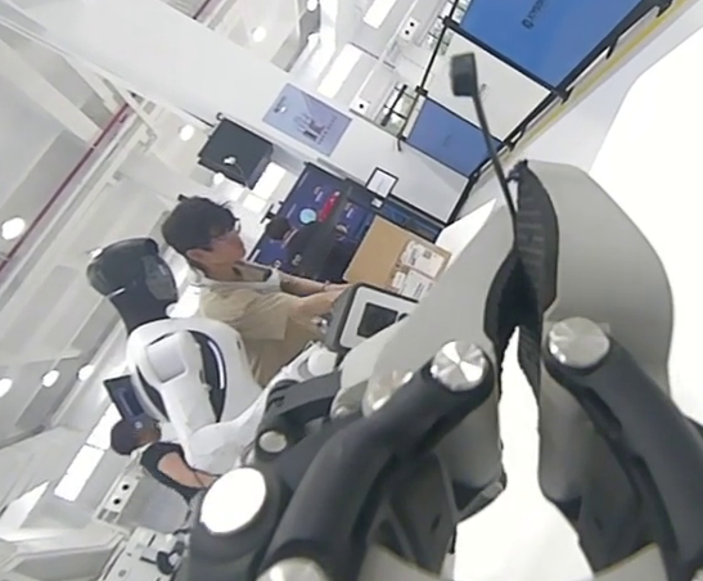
If you measured from the camera, would point (44, 59) or point (573, 46) be closer?
point (573, 46)
If you measured from the camera, would point (530, 242) or point (48, 437) be closer?
point (530, 242)
If you measured from the camera, would point (84, 228) or point (622, 30) be closer?
point (622, 30)
In this picture, how far from the camera is point (450, 424)? No need to be exact.
around 8 cm
How far are point (530, 242) and point (48, 437) from each other? No need to be exact.
around 686 cm
